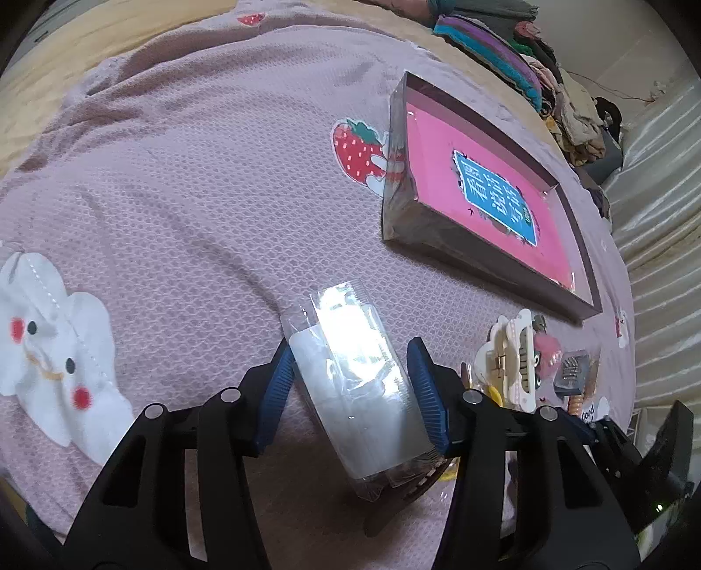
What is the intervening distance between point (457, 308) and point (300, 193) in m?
0.13

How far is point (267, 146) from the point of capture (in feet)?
0.53

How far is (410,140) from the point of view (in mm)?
231

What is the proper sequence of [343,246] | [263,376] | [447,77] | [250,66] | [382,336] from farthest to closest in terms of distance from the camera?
[447,77], [250,66], [343,246], [382,336], [263,376]

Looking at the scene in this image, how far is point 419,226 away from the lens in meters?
0.15

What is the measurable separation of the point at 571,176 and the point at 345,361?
32.58 inches

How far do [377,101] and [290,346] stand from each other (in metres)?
0.25

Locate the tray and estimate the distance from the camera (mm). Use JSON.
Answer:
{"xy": [394, 211], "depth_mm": 155}

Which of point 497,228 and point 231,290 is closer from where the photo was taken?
point 231,290

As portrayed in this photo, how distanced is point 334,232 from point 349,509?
0.16 meters

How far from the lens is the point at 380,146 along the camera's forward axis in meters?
0.21

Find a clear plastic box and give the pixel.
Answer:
(355, 395)

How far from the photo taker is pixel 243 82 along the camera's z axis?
0.17m

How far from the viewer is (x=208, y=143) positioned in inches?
5.76

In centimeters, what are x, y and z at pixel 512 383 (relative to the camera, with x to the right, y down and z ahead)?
(10.8, 6.9, 14.6)

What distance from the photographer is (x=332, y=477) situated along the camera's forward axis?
10.6cm

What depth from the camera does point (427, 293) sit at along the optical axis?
0.17m

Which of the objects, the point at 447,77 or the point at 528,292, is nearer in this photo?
the point at 528,292

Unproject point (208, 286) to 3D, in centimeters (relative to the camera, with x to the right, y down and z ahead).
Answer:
(-6.5, 0.4, 11.3)
